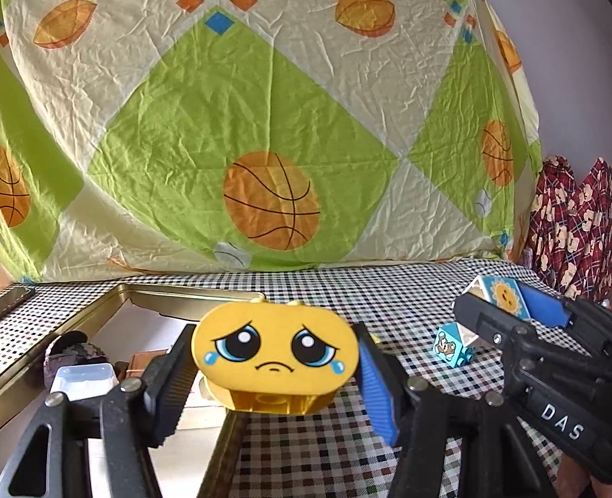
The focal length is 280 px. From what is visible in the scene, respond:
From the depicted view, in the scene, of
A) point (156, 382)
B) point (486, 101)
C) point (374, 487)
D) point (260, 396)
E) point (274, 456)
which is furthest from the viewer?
point (486, 101)

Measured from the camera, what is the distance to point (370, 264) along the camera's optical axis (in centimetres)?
52.8

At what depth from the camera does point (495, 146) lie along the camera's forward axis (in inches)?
20.70

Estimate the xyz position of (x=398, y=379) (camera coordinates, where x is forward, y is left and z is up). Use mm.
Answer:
(80, -31, -41)

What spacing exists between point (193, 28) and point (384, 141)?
1.235ft

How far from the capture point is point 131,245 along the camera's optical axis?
41.2 centimetres

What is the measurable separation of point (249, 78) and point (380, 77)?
0.231 metres

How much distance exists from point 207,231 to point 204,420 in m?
0.316

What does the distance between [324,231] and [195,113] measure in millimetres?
282

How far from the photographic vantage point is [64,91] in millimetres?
275

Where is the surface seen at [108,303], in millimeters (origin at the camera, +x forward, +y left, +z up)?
(275, 238, -66)

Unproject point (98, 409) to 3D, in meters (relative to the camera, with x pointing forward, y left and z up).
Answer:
(0.056, 0.060, -0.048)

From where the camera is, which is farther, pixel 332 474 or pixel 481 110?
pixel 481 110

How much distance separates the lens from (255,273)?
493 mm

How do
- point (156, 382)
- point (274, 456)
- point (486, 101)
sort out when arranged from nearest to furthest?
point (156, 382), point (274, 456), point (486, 101)

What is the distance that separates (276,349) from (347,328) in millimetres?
29

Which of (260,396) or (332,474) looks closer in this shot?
(260,396)

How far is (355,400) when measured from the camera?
216 mm

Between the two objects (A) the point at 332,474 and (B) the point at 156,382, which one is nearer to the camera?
(B) the point at 156,382

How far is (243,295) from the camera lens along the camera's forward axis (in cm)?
30.6

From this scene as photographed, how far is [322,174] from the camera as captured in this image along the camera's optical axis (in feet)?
1.455

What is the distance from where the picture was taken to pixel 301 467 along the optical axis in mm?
147

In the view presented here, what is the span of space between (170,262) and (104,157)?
8.48 inches
